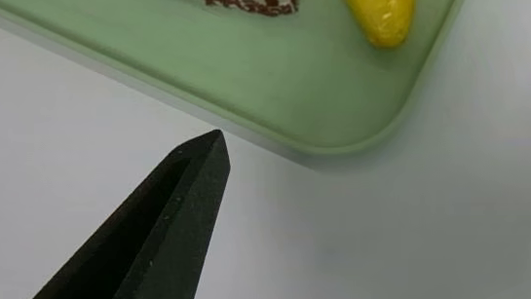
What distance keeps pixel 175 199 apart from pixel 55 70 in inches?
8.38

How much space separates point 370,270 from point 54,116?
14.9 centimetres

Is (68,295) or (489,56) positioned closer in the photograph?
(68,295)

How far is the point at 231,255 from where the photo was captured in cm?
25.3

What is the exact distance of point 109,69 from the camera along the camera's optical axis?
0.953 ft

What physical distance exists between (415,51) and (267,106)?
0.064m

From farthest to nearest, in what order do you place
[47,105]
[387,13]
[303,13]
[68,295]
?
[47,105]
[303,13]
[387,13]
[68,295]

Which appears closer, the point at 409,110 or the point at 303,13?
the point at 409,110

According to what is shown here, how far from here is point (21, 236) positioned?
282mm

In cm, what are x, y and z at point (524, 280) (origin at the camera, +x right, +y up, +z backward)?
(9.4, -4.8, -21.7)

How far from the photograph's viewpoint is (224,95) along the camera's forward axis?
0.270 m

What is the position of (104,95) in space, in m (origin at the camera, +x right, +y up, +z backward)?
(-0.065, 0.022, -0.288)

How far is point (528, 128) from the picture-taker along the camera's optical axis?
231 millimetres

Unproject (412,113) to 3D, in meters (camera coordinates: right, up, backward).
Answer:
(0.058, 0.014, -0.246)

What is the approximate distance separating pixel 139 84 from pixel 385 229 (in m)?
0.121

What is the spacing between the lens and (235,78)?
0.270m

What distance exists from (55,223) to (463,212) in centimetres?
16.4

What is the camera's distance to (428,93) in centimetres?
24.7

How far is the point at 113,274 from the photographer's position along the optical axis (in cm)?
9.2

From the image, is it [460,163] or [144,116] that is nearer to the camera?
[460,163]

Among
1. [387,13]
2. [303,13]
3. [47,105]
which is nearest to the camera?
[387,13]

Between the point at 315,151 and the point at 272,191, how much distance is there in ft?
0.077

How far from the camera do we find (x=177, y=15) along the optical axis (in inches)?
11.24
